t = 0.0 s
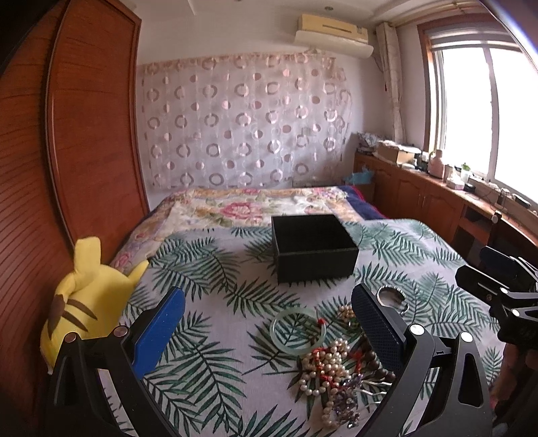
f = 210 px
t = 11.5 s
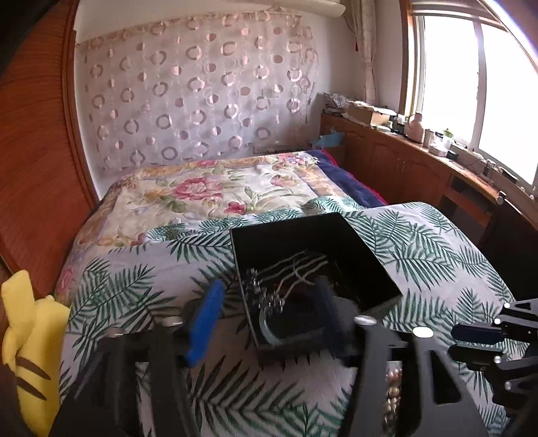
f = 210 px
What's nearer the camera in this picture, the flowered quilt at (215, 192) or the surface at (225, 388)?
The surface at (225, 388)
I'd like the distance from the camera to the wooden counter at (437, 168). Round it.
0.9 m
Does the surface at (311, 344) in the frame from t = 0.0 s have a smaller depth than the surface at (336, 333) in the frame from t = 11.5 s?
No
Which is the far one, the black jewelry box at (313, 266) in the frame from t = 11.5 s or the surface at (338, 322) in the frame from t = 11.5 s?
The black jewelry box at (313, 266) in the frame from t = 11.5 s
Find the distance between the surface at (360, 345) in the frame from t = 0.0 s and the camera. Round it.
0.2 m
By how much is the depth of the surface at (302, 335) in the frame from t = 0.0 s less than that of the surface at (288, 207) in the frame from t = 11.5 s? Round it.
0.6 m
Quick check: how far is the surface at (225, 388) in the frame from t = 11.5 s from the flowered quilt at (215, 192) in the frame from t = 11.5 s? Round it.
0.9 m
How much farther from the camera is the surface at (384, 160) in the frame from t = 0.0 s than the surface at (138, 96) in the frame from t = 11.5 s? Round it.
0.4 m
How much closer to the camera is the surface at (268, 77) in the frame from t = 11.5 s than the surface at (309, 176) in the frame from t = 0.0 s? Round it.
0.7 m
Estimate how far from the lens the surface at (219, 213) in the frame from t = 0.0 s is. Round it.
1.2 m
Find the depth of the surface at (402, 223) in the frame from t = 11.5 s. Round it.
0.3 m
